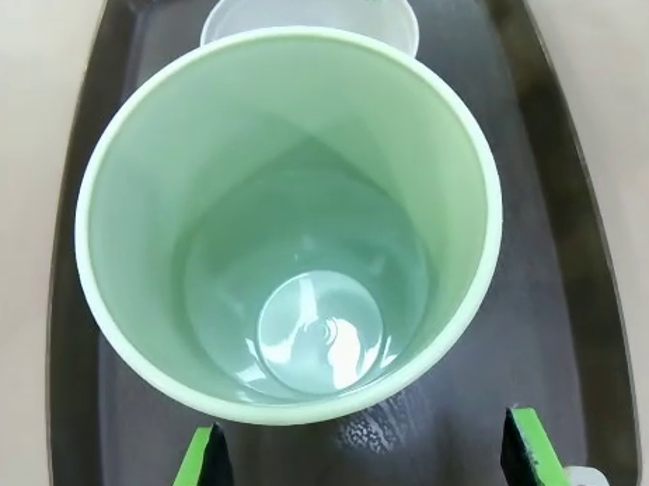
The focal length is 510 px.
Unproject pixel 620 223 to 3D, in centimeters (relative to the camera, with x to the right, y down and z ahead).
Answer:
(17.6, -1.3, 26.8)

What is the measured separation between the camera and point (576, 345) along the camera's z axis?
0.788 ft

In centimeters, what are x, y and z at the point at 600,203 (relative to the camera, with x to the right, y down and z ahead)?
(16.5, -2.5, 27.3)

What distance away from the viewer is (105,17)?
1.007 ft

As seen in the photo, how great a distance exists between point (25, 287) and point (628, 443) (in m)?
0.34

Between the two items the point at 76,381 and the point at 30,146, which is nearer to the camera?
the point at 76,381

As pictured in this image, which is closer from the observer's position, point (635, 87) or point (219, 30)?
point (219, 30)

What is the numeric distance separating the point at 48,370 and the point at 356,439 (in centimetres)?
15.5

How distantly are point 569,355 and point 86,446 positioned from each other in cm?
25.3

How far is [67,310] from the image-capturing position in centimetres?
24.0

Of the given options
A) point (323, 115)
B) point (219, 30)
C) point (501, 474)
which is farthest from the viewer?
point (219, 30)

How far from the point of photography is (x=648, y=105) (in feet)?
0.98

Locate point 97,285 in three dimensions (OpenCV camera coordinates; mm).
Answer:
(-45, 8, 93)

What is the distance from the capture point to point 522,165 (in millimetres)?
279

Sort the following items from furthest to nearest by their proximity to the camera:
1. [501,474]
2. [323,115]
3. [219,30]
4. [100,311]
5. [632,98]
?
[632,98]
[219,30]
[501,474]
[323,115]
[100,311]

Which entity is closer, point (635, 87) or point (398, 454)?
point (398, 454)

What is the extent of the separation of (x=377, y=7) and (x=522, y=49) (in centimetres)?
10.0

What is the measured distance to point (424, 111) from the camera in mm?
110

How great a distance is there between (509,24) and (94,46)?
27.4 cm

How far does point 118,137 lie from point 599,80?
0.32 meters

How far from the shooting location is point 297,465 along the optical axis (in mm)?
226

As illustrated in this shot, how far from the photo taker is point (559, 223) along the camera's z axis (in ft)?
0.85

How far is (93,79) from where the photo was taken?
288mm
